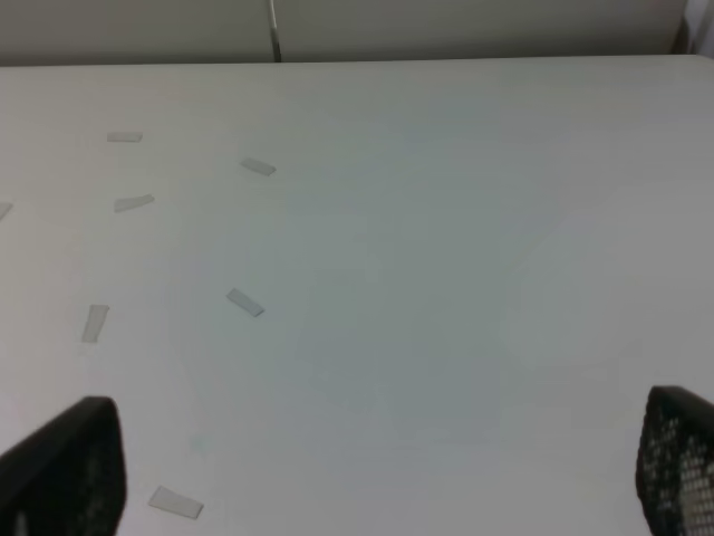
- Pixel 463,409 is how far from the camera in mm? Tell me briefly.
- Somewhere near 420 mm.
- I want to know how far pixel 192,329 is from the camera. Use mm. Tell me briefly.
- About 467 mm.
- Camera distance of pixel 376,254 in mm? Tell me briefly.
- Its depth is about 509 mm.
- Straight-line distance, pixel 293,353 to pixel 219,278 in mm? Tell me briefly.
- The distance is about 90 mm.
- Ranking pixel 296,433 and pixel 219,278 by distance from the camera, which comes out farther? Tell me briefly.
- Pixel 219,278 is more distant.
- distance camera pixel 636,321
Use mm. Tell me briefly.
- About 460 mm from the camera.
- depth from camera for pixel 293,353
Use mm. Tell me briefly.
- That's 452 mm.
